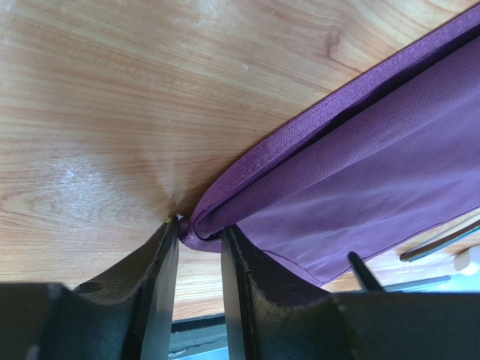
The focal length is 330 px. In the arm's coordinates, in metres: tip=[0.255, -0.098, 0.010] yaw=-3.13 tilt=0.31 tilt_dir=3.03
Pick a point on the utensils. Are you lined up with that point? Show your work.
Utensils: pixel (451, 233)
Spot straight below the gripper: (199, 224)
Offset right in the picture ≈ 0.284 m
Offset up in the picture ≈ -0.172 m
Picture right, in the arm's axes = (cos(yaw), sin(yaw)) = (cos(-3.13), sin(-3.13)) = (-1.000, -0.012)
Picture up, in the arm's axes = (-sin(yaw), cos(yaw)) = (0.012, -1.000)
Move = offset right × picture right + offset up × picture up = 0.284 × (-1.000, -0.012) + (-0.172) × (0.012, -1.000) = (-0.286, 0.169) m
Target = tip + move = (0.255, -0.098) + (-0.286, 0.169) = (-0.031, 0.071) m
Length of the move = √((-0.286)² + 0.169²) = 0.332 m
Lined up (within 0.02 m)? 0.332 ≥ 0.02, so no
